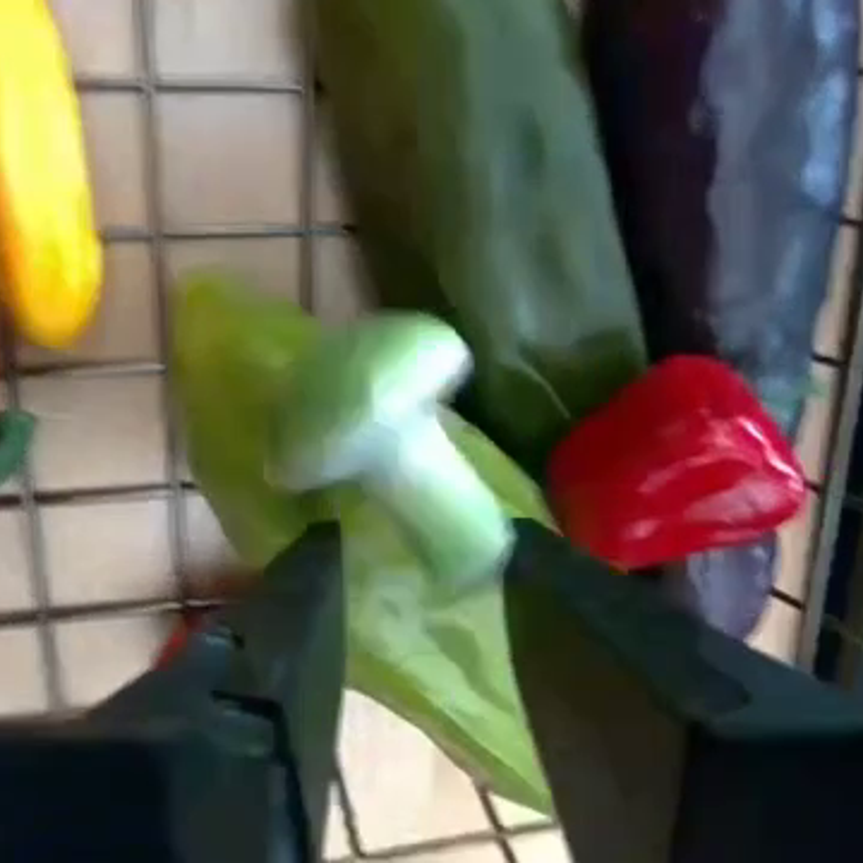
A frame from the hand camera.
A speaker who always confuses left and right asks for 'the left one' of the eggplant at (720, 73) and the yellow chilli in this picture. Which do they actually want, the yellow chilli or the eggplant? the eggplant
If this photo were mirrored left-to-right, would the yellow chilli then appear to the left of the eggplant? no
